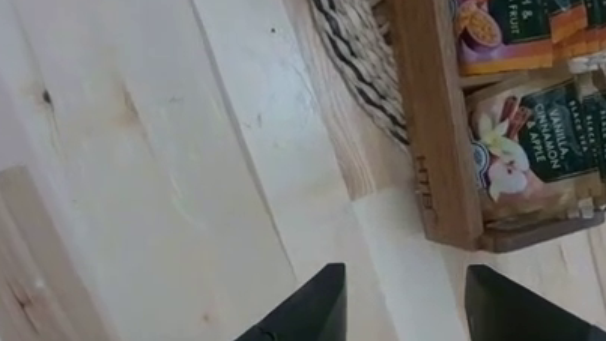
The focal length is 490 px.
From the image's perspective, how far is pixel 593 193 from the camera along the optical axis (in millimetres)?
218

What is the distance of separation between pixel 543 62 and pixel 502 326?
175mm

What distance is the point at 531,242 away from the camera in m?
0.218

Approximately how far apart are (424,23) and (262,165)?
0.109m

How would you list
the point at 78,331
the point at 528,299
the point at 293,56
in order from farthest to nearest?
1. the point at 293,56
2. the point at 78,331
3. the point at 528,299

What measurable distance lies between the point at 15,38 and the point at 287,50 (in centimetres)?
12.2

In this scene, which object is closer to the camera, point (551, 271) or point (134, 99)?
point (134, 99)

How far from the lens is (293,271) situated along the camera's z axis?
0.862 feet

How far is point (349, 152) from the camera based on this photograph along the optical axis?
0.271m

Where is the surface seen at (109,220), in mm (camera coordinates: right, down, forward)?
(-90, 24, 240)

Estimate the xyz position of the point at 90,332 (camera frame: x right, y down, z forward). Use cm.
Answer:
(-9.9, 7.7, 23.8)

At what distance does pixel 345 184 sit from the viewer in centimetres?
27.0

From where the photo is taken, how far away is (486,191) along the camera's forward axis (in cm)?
23.9

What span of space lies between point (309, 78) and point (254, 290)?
4.56 inches

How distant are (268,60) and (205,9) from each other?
0.038 metres

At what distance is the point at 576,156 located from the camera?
0.212 meters

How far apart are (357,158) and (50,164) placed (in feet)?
0.488

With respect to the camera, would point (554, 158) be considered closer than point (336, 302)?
No

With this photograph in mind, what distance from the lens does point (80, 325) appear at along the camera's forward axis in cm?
23.7

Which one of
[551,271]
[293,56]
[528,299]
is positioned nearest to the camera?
[528,299]

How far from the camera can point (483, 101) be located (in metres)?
0.239

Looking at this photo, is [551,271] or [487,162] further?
[551,271]

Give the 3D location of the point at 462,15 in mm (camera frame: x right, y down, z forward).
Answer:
(77, -75, 231)
